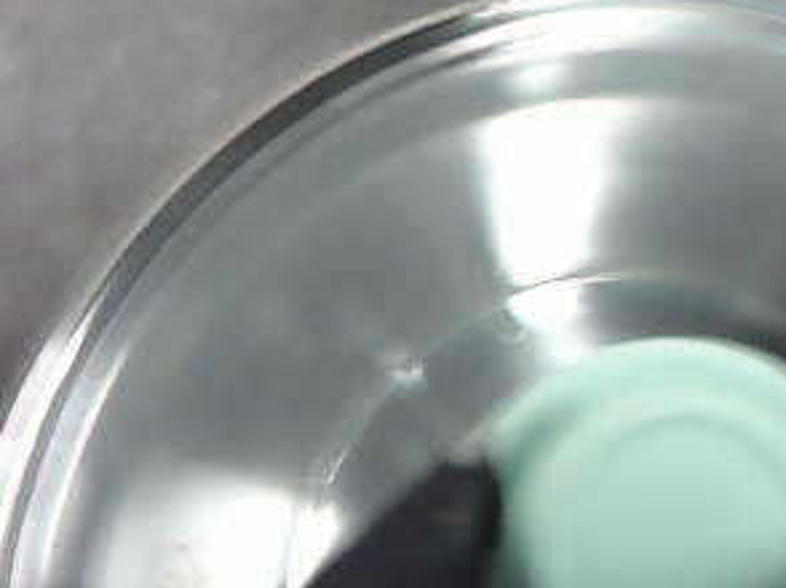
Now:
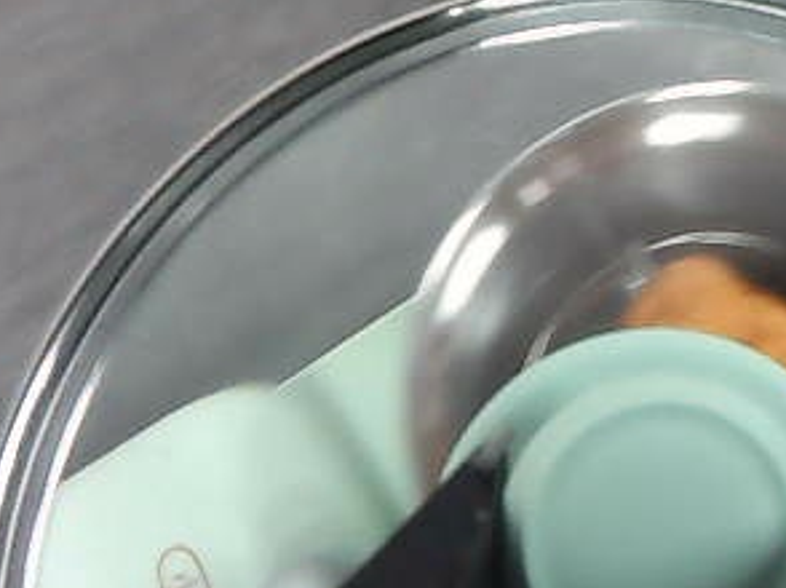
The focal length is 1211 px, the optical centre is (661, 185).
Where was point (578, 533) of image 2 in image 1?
moved
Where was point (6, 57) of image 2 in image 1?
out of view
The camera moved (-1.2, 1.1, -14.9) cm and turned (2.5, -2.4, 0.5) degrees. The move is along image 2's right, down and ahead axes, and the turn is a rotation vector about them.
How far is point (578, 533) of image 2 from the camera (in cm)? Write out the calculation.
Same point in image 1: it moved, so can't triangulate
Depth by eye: about 10.5 cm
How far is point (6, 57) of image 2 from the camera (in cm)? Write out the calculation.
Same point in image 1: out of view, so can't triangulate
Depth by eye: about 48.4 cm
